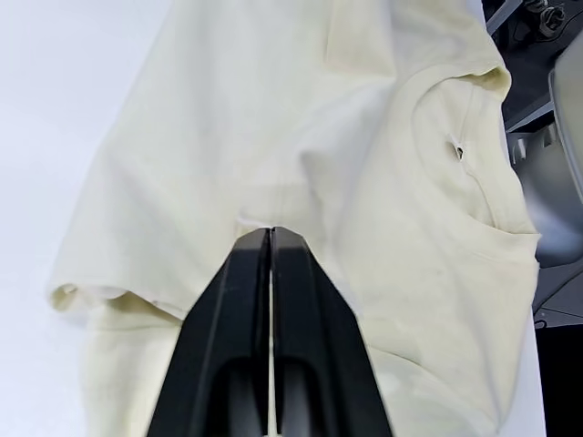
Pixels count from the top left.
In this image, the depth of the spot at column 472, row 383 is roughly 14 centimetres.
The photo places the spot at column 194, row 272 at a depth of 12 centimetres.
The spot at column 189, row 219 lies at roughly 13 centimetres from the camera.
